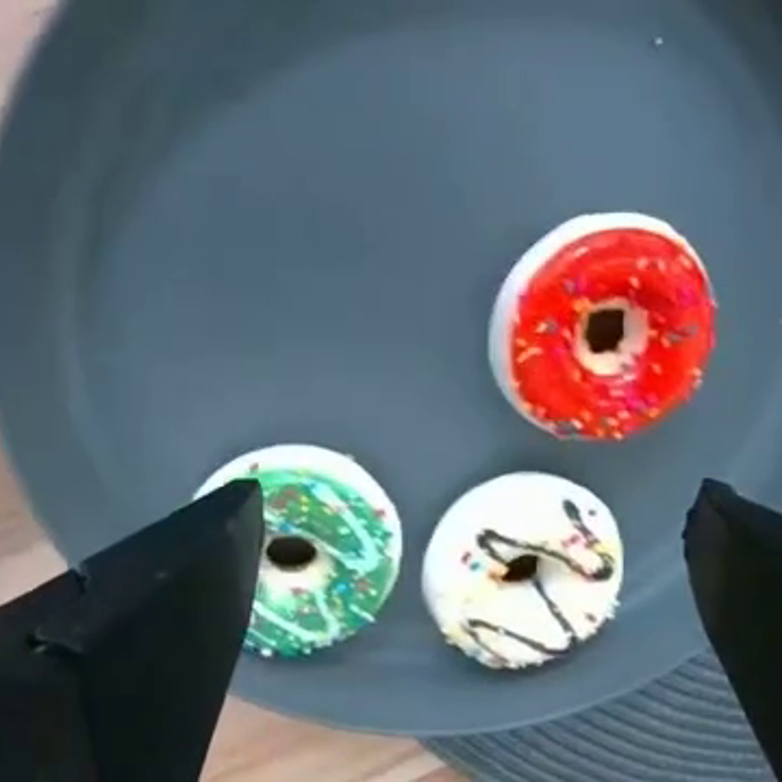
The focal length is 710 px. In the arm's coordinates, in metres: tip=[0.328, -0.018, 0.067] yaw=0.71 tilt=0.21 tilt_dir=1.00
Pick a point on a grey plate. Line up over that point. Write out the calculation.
Grey plate: at (155, 240)
Going straight down, the gripper lands at: (419, 418)
Offset right in the image ≈ -0.053 m
Offset up in the image ≈ 0.041 m
Image right, in the arm's axes = (cos(yaw), sin(yaw)) = (cos(0.71), sin(0.71)) = (0.758, 0.652)
Image up, in the arm's axes = (-sin(yaw), cos(yaw)) = (-0.652, 0.758)
Move = offset right × image right + offset up × image up = -0.053 × (0.758, 0.652) + 0.041 × (-0.652, 0.758) = (-0.067, -0.003) m
Target = tip + move = (0.328, -0.018) + (-0.067, -0.003) = (0.261, -0.021) m
Distance to move = √((-0.067)² + (-0.003)²) = 0.067 m
Lined up to begin with (within 0.02 m)? 0.067 ≥ 0.02, so no
